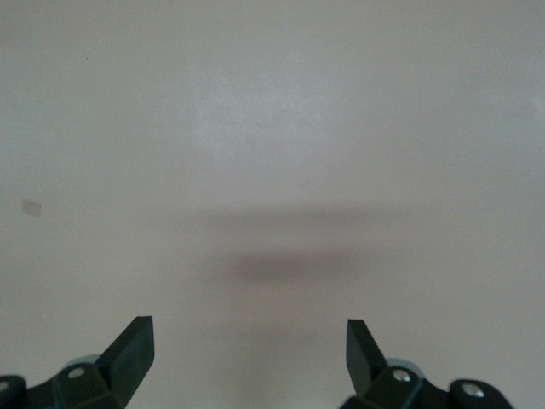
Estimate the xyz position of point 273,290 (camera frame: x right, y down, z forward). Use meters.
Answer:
(-0.002, 0.147, 0.573)

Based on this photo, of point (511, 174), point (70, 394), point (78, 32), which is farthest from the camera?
point (511, 174)

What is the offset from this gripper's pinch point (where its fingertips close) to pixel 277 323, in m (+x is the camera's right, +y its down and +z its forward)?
(0.015, 0.148, 0.419)

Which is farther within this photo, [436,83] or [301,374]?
[301,374]

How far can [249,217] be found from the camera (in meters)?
0.554

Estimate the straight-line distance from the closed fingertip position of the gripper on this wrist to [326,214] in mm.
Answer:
405

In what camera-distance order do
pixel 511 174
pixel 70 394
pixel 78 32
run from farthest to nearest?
pixel 511 174 → pixel 78 32 → pixel 70 394

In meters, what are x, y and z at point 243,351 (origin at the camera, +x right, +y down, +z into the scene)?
(-0.057, 0.262, 0.590)

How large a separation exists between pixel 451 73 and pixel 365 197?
239 mm

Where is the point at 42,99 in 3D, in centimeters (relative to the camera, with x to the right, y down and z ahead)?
(-37.4, -17.1, 52.5)

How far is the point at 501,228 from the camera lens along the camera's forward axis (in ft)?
1.837

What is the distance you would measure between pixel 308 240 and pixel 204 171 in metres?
0.208

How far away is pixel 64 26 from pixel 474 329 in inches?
33.63

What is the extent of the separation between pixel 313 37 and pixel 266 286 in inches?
16.33

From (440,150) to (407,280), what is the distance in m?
0.228

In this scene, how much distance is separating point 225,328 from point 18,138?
0.469m

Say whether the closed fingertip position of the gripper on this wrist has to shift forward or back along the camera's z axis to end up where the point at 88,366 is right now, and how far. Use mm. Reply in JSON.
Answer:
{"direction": "back", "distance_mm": 54}

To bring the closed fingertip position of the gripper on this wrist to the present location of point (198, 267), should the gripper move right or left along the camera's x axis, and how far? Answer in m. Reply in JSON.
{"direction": "left", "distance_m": 0.119}

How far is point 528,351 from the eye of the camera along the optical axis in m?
0.592

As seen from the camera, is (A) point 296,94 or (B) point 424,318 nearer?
(A) point 296,94

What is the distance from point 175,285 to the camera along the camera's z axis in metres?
0.571

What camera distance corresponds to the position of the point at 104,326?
0.582 m

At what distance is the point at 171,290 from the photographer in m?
0.572

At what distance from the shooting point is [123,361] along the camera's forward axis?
12.0 cm

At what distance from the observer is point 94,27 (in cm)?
51.0

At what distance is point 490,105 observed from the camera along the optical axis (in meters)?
0.530
